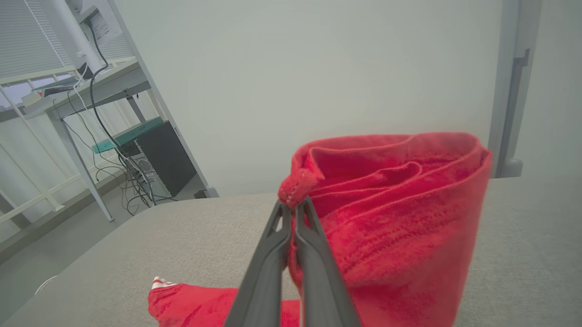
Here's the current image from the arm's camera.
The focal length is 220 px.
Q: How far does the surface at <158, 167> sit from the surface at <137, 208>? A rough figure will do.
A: ~36 centimetres
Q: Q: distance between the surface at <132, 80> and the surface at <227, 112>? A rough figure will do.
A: ~46 centimetres
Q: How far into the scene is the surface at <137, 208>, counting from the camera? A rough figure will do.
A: ~160 centimetres
